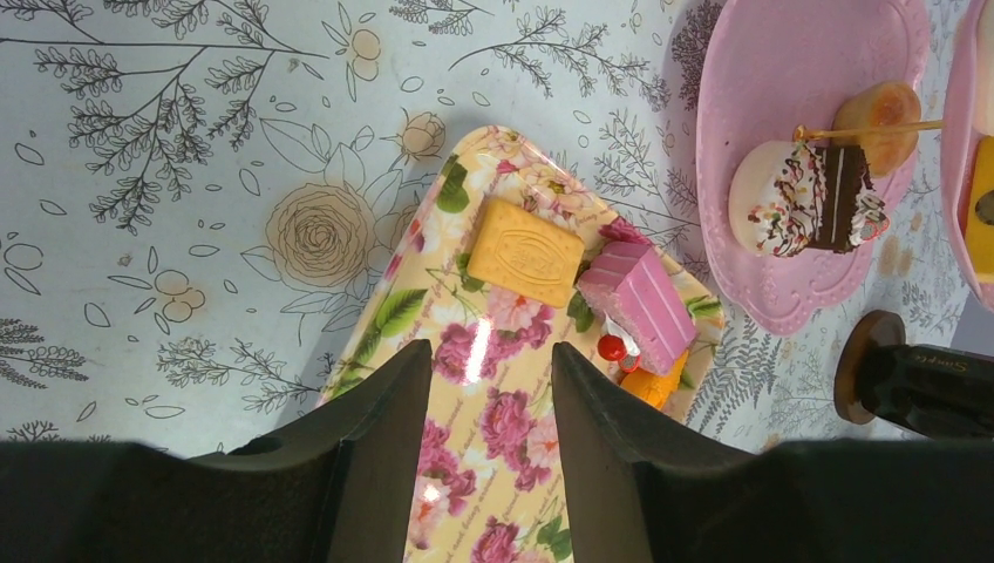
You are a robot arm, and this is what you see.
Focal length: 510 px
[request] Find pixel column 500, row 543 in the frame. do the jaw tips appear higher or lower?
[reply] Higher.
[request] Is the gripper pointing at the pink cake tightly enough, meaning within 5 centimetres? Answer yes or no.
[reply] No.
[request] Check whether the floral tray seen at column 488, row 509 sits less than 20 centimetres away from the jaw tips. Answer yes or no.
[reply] Yes.
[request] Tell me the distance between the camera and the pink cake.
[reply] 23.4 centimetres.
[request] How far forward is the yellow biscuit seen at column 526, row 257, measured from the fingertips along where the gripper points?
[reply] 7.2 centimetres.
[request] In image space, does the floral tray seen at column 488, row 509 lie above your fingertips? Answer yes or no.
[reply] No.
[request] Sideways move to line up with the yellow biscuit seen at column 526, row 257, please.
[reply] Right by 1.4 centimetres.
